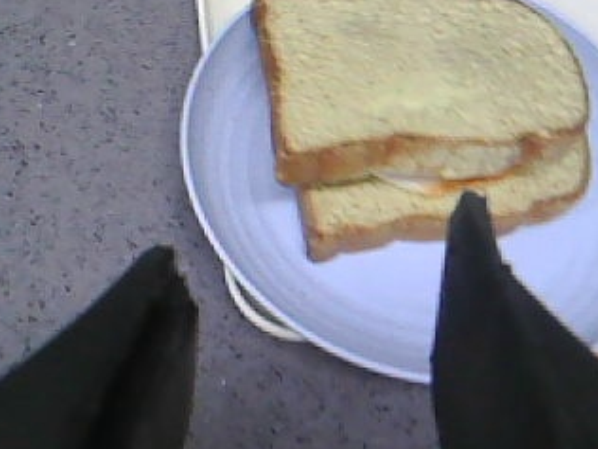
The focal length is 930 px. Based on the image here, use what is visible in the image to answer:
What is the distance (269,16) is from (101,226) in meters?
0.119

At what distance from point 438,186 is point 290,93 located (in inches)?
3.02

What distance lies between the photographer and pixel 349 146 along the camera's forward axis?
361 mm

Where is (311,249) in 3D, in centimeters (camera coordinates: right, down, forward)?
(0.5, 1.0, 39.4)

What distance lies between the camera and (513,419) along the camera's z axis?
0.320 ft

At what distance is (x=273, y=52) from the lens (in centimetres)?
39.6

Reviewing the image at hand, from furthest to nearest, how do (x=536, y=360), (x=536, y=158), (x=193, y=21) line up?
(x=193, y=21)
(x=536, y=158)
(x=536, y=360)

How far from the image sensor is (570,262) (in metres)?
0.428

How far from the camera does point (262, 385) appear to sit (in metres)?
0.394

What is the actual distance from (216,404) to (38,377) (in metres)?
0.306

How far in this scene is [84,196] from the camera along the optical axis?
16.52 inches

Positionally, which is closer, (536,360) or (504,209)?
(536,360)

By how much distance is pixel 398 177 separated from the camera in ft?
1.298

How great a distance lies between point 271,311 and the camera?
0.364m

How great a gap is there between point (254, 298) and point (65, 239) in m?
0.086

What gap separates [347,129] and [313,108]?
0.058ft

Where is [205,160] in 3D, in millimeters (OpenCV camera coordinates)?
(-41, -28, 406)

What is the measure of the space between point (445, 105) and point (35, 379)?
1.015 ft

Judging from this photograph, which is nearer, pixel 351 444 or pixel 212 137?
pixel 351 444

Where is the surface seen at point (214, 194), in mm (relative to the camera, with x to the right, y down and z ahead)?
(-36, -13, 400)

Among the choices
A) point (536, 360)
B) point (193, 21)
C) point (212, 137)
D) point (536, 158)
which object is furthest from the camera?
point (193, 21)

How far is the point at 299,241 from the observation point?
1.331ft

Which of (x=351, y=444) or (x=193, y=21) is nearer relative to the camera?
(x=351, y=444)
